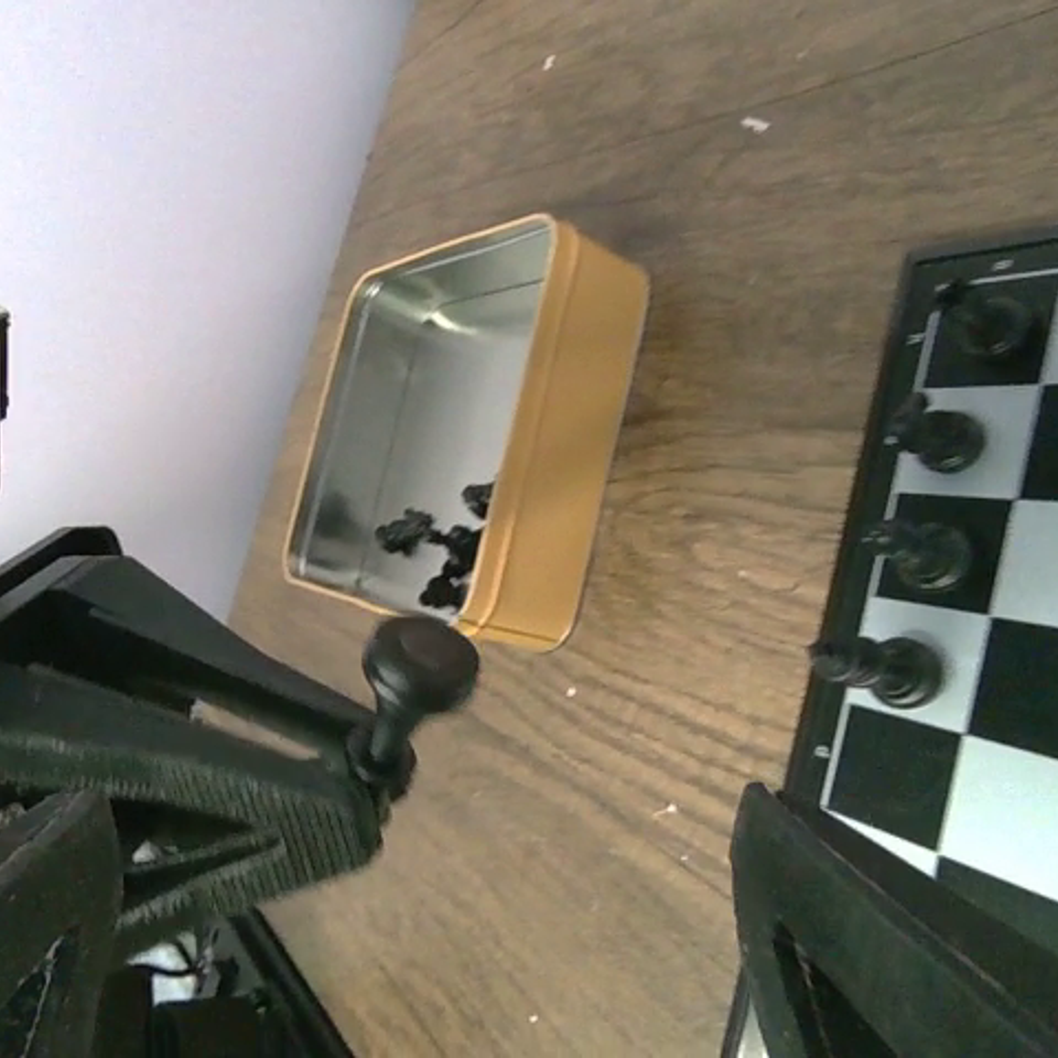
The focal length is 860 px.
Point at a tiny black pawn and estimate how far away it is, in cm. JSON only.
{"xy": [946, 439], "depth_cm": 23.0}
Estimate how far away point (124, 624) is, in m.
0.17
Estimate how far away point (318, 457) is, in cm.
49.7
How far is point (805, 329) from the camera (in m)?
0.31
